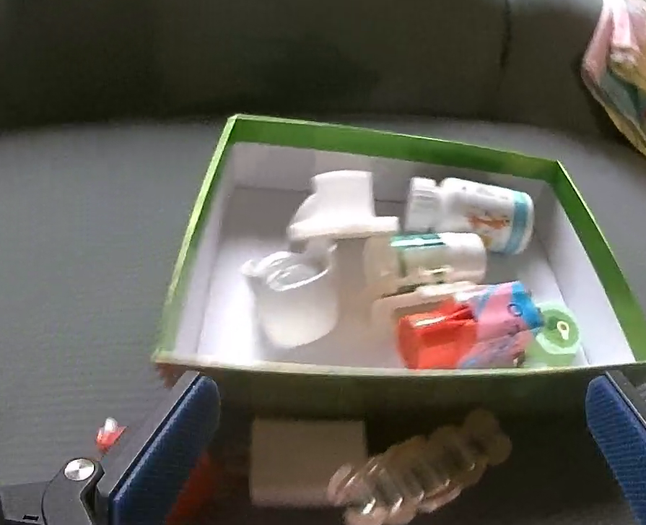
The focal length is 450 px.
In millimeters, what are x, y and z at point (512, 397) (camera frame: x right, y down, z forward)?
(97, 72, 211)

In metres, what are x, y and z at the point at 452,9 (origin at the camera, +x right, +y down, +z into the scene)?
(0.154, -0.324, 0.486)

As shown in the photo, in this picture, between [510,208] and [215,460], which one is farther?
[510,208]

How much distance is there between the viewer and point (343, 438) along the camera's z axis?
0.213 meters

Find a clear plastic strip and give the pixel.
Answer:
(424, 468)

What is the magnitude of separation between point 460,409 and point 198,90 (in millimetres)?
439

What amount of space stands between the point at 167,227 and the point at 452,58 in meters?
0.414

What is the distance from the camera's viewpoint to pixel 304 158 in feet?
1.136

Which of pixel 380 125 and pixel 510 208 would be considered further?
pixel 380 125

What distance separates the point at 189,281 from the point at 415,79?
0.417 m

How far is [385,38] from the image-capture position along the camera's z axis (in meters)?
0.491

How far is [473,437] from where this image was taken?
20.4 cm

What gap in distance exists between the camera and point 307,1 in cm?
45.3

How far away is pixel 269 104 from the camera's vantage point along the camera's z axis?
506mm

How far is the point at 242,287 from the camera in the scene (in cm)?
30.1

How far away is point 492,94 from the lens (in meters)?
0.551

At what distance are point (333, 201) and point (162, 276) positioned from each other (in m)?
0.132

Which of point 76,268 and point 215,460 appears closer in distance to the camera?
point 215,460
